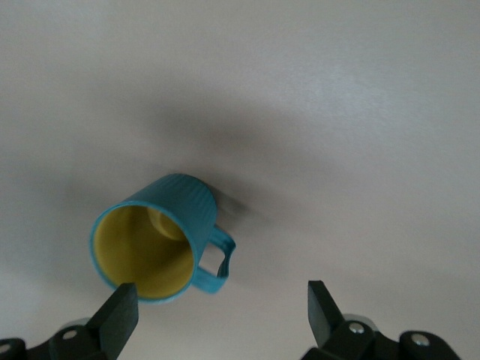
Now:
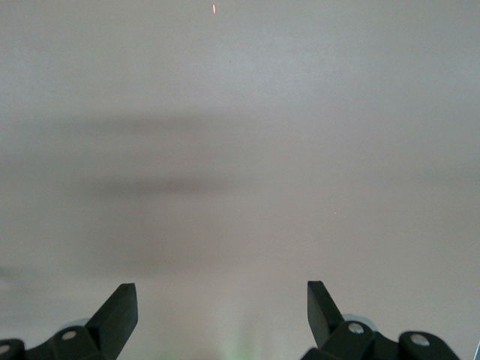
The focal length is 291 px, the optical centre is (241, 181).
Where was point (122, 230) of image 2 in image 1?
[25, 202]
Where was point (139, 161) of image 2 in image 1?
[87, 105]
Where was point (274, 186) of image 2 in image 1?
[290, 241]
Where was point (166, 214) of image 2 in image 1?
[99, 208]
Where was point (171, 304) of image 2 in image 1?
hidden
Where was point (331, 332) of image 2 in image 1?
on the gripper
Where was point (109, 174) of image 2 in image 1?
[34, 105]
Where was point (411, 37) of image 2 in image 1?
out of view
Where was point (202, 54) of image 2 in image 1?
out of view
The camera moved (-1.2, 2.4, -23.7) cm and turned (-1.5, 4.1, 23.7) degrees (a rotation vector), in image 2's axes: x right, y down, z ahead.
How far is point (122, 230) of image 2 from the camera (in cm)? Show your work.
Same point in image 1: (25, 202)
Lens distortion: small
Corrected for the turn = (25, 202) rotated by (1.5, -4.1, -23.7) degrees = (20, 289)
Disparity in x = 20 − 122 = -102 px
Pixels from centre = 20 − 241 = -221 px
Depth = (focal length × move right − pixels from centre × move ahead) / disparity = (291 × (-1.2) − (-221) × (-23.7)) / (-102) = (-349.2 − 5237.7) / (-102) = -5586.9 / (-102) = 54.8 cm
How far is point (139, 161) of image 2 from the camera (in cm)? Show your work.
Same point in image 1: (87, 105)
Lens distortion: small
Corrected for the turn = (87, 105) rotated by (1.5, -4.1, -23.7) degrees = (39, 170)
Disparity in x = 39 − 139 = -100 px
Pixels from centre = 39 − 241 = -202 px
Depth = (focal length × move right − pixels from centre × move ahead) / disparity = (291 × (-1.2) − (-202) × (-23.7)) / (-100) = (-349.2 − 4787.4) / (-100) = -5136.6 / (-100) = 51.4 cm
